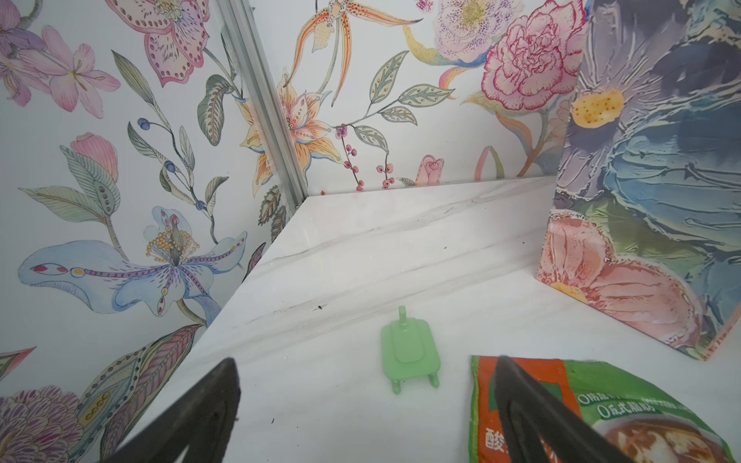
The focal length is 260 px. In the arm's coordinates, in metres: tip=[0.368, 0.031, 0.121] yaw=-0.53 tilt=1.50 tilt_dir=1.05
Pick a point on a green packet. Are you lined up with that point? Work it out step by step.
Green packet: pixel (654, 430)
Going straight down, the gripper lands: below the image
Error right in the image ≈ 0.144 m
Error up in the image ≈ 0.011 m
Image right, in the arm's axes = (cos(yaw), sin(yaw)) = (cos(-0.53), sin(-0.53)) = (0.863, -0.506)
Image up, in the arm's axes = (-sin(yaw), cos(yaw)) = (0.506, 0.863)
Move = error right × image right + error up × image up = 0.144 × (0.863, -0.506) + 0.011 × (0.506, 0.863) = (0.130, -0.063) m
New position = tip + move = (0.368, 0.031) + (0.130, -0.063) = (0.498, -0.032) m
Length of the move = √(0.130² + (-0.063)²) = 0.144 m
Lined up (within 0.02 m)? 0.144 ≥ 0.02, so no
